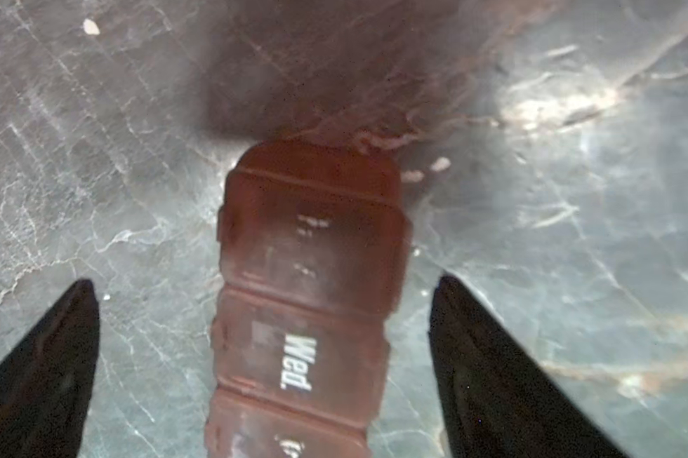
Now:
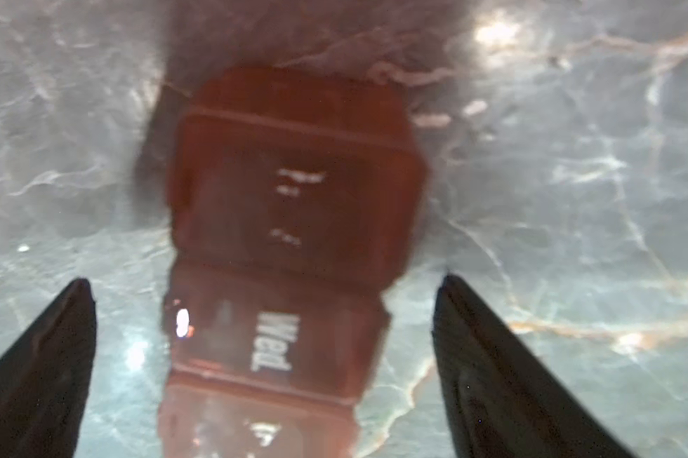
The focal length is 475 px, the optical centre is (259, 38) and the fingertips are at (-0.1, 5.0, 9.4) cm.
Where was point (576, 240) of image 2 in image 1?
[553, 279]
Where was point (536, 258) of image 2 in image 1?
[522, 298]
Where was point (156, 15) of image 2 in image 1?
[196, 106]
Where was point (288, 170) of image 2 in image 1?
[303, 216]
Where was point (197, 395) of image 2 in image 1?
[236, 408]
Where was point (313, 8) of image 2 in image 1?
[305, 94]
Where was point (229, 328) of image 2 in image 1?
[262, 348]
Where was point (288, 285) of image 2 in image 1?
[307, 311]
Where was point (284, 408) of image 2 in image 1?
[307, 427]
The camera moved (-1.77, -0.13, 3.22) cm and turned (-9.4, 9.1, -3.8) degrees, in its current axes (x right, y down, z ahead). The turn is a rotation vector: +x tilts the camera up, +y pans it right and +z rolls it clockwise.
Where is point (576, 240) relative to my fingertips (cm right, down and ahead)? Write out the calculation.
In image 1: (553, 279)
Lens distortion: small
With the camera's turn undone = (553, 279) rotated by (9.4, -9.1, 3.8) degrees = (431, 188)
Parallax in x = 431 - 576 = -145 px
Pixels from centre = 431 - 259 = 172 px
Depth = (focal length * move right - pixels from centre * move ahead) / parallax = (475 * (-1.77) - 172 * 3.22) / (-145) = (-840.75 - 553.84) / (-145) = -1394.59 / (-145) = 9.6 cm
Right of the camera: about 6.5 cm
Down from the camera: about 3.9 cm
Offset = (right, down, depth) - fingertips = (6.5, 3.9, 9.6) - (-0.1, 5.0, 9.4) = (6.6, -1.1, 0.2) cm
If I closed now, would that point be between the fingertips? no
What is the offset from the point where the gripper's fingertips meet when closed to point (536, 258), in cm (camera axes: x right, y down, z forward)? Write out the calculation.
In image 1: (522, 298)
Lens distortion: small
With the camera's turn undone = (522, 298) rotated by (9.4, -9.1, 3.8) degrees = (404, 203)
Parallax in x = 404 - 536 = -132 px
Pixels from centre = 404 - 259 = 145 px
Depth = (focal length * move right - pixels from centre * move ahead) / parallax = (475 * (-1.77) - 145 * 3.22) / (-132) = (-840.75 - 466.9) / (-132) = -1307.65 / (-132) = 9.9 cm
Right of the camera: about 5.8 cm
Down from the camera: about 4.3 cm
Offset = (right, down, depth) - fingertips = (5.8, 4.3, 9.9) - (-0.1, 5.0, 9.4) = (5.9, -0.7, 0.5) cm
If I closed now, would that point be between the fingertips? no
